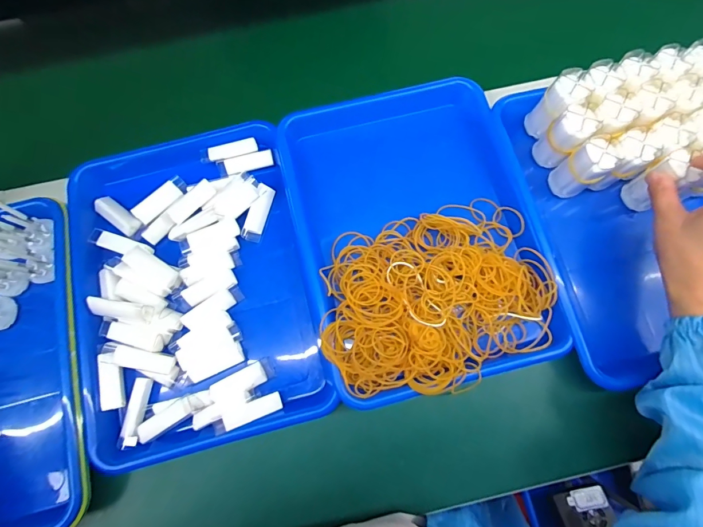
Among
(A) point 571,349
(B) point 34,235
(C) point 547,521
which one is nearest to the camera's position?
(A) point 571,349

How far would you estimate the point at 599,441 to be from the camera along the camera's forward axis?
0.355 m

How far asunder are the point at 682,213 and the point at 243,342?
0.435 meters

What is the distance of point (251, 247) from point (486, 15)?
0.731 metres

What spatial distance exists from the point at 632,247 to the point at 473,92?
25.5 cm

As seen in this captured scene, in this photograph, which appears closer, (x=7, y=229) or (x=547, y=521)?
(x=7, y=229)

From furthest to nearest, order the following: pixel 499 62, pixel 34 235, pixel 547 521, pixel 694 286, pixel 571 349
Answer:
1. pixel 499 62
2. pixel 547 521
3. pixel 34 235
4. pixel 571 349
5. pixel 694 286

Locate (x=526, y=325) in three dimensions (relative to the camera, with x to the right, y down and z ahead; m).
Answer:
(0.189, 0.067, 0.391)

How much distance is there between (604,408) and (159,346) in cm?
44.9

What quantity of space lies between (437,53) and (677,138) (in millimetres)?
601

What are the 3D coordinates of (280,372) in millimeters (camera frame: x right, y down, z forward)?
(-74, 114, 380)

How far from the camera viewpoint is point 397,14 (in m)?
0.774

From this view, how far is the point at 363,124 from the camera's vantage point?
1.460 feet

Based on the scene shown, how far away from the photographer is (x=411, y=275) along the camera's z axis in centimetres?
36.8

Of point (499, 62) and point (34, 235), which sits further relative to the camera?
point (499, 62)

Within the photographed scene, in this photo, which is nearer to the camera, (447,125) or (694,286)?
(694,286)

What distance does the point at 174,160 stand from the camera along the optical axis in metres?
0.434

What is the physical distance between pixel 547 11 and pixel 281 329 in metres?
0.808

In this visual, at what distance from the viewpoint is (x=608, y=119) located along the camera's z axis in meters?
0.360

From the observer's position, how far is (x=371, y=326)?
1.186ft

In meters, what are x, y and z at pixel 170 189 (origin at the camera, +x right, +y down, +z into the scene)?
(-0.207, -0.084, 0.414)

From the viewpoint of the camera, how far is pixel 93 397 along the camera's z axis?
35.9cm

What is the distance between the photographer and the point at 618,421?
35.2cm
